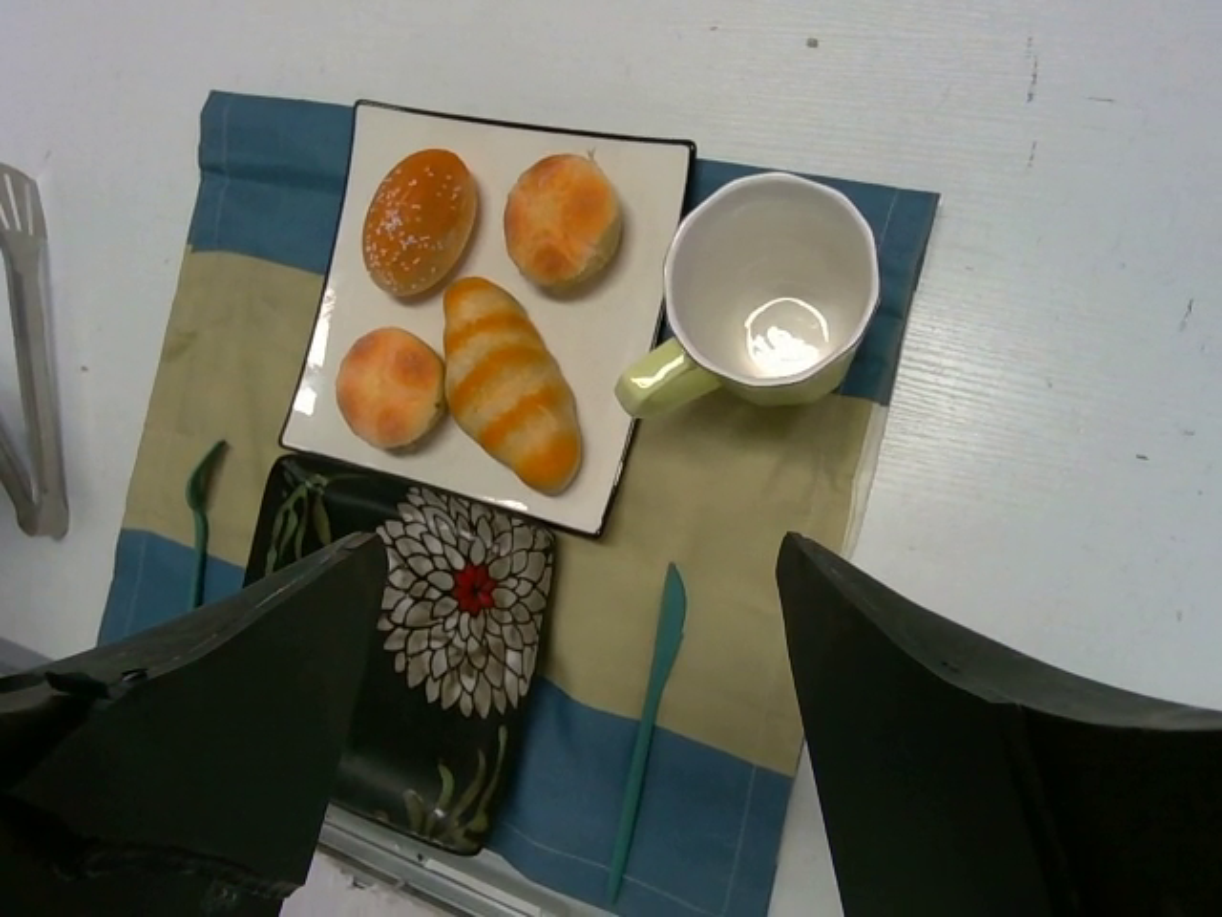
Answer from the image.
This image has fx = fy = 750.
Question: Give the true size of the bread seen at (422, 211) along its longest axis. [millimeters] Roughly is fine.
Answer: 83mm

Question: Which of the two, the black floral plate seen at (468, 583) or the mug, is further from the camera?
Answer: The black floral plate

Question: Can you estimate how wide the bread seen at (422, 211) actually is? [millimeters] Roughly is fine.
Answer: 54mm

Question: What distance is the teal knife seen at (673, 616) from the camera at? [millimeters] Roughly is fine.
Answer: 396mm

Question: What distance is there between the bread seen at (422, 211) and the black floral plate seen at (468, 583)? [millimeters] Roughly is fine.
Answer: 207mm

